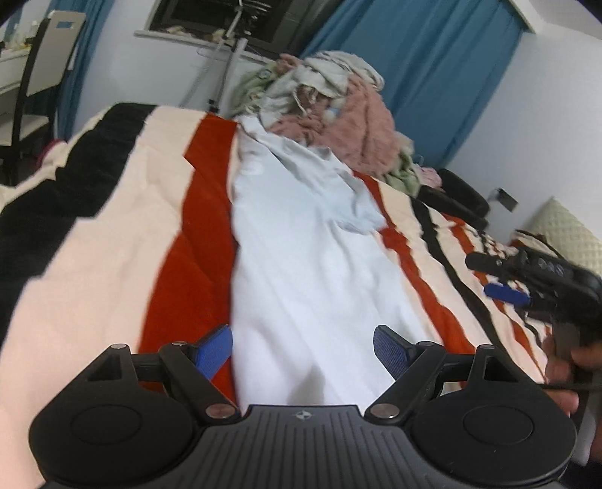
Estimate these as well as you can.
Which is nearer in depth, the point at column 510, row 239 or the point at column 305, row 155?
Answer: point at column 305, row 155
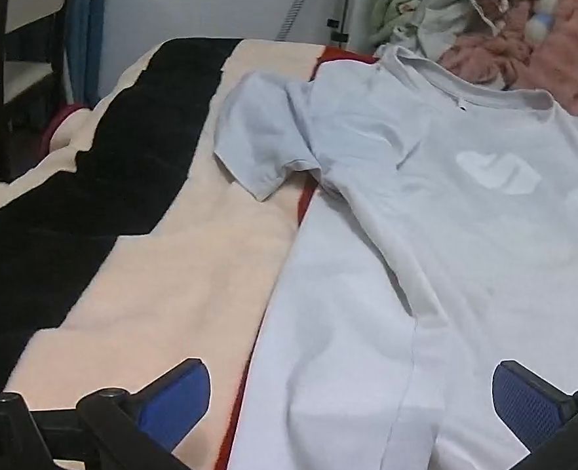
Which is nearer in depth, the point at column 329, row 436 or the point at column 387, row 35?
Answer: point at column 329, row 436
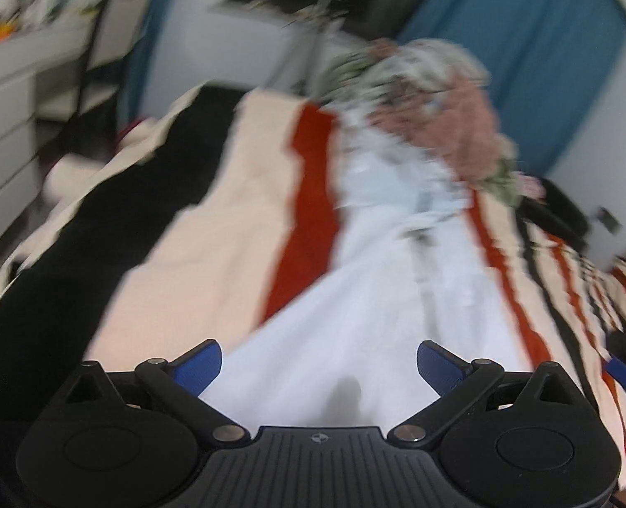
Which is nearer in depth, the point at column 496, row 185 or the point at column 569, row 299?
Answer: point at column 569, row 299
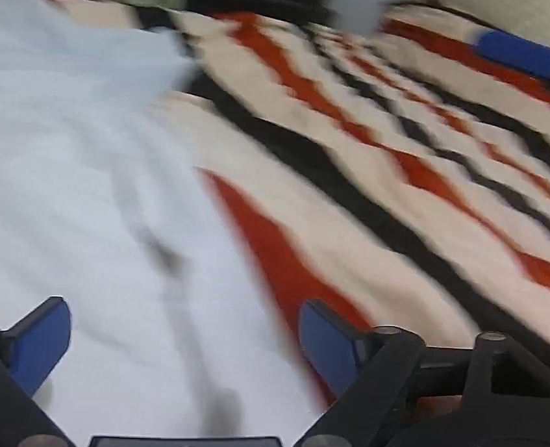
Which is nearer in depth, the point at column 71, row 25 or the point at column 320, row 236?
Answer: point at column 320, row 236
